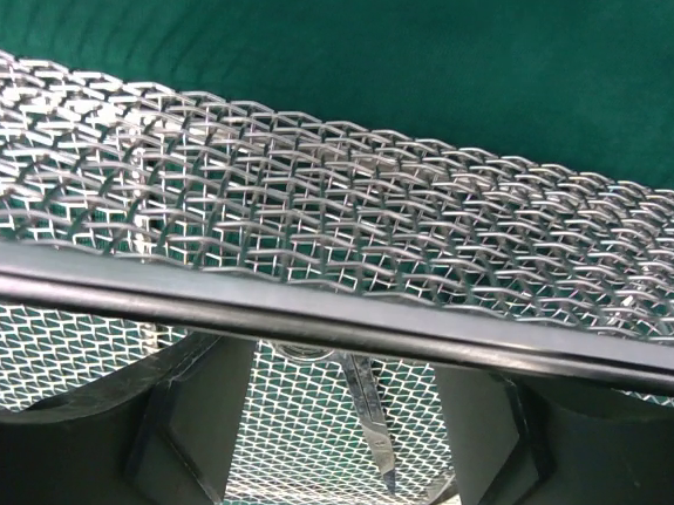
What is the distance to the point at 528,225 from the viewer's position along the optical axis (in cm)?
8.7

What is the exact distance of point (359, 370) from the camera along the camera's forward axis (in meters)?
0.162

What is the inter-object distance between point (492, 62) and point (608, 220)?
42 mm

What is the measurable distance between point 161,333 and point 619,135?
0.475 ft

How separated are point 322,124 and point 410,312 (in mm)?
60

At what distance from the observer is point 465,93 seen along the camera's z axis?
101 mm

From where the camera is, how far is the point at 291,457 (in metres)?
0.210

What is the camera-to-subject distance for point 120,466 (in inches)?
2.56

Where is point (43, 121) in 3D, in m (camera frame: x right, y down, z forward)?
(-0.050, -0.023, 0.079)

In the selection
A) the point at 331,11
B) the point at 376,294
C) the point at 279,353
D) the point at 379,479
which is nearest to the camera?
the point at 376,294

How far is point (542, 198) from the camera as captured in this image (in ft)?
0.322

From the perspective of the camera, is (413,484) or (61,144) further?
(413,484)

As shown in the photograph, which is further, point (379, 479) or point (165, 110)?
point (379, 479)

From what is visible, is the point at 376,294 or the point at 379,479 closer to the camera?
the point at 376,294

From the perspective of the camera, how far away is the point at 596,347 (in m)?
0.060

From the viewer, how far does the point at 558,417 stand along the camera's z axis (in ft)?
0.213

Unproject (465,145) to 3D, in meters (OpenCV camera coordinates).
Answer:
(0.031, -0.026, 0.110)

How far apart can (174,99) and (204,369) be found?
0.193 feet

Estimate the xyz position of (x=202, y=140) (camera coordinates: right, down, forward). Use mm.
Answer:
(-25, -21, 87)

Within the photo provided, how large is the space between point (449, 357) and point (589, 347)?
0.019m

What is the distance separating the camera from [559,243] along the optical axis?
0.085 meters

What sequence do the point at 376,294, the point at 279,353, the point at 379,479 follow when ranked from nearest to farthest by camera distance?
the point at 376,294 < the point at 279,353 < the point at 379,479

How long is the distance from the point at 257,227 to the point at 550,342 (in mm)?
43
